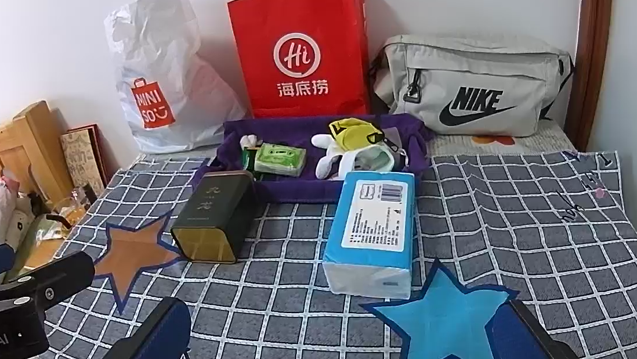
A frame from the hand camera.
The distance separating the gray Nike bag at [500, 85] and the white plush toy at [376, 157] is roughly 0.289 meters.
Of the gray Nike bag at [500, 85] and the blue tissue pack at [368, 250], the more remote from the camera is the gray Nike bag.
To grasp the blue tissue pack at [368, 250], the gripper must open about 0.088 meters.
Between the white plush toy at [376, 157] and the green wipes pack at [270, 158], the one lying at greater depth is the green wipes pack.
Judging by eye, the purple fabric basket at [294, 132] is 0.664 meters from the camera.
